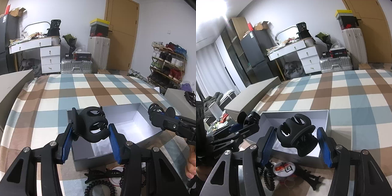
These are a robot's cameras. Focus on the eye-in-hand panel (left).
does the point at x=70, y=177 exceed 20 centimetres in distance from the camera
No
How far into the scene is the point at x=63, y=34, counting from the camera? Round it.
Estimated at 142 centimetres.
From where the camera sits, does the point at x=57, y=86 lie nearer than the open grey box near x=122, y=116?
No
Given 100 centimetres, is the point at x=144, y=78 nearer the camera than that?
No
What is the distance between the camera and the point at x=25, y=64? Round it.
Estimated at 126 centimetres.
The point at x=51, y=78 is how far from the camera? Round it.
Approximately 41 centimetres.
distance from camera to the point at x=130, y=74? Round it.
Close to 189 centimetres.
